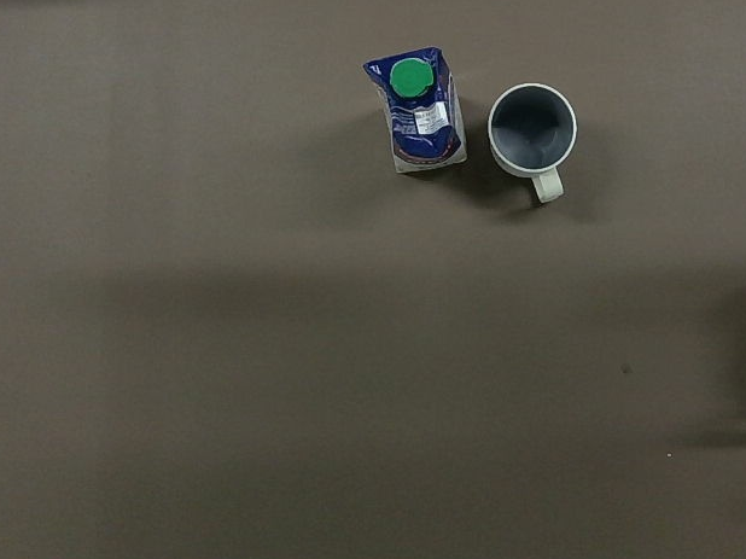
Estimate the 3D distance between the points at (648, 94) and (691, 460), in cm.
37.1
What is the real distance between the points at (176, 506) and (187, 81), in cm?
42.8
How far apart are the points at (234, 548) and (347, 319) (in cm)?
24.7
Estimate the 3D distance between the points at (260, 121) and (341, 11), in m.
0.144
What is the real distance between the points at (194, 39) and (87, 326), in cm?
31.4
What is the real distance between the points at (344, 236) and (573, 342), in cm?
25.7
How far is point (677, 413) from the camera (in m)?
0.832
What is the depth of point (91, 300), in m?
0.839
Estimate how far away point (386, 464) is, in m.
0.822
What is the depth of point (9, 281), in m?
0.842
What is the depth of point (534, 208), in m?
0.850
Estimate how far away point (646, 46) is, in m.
0.873
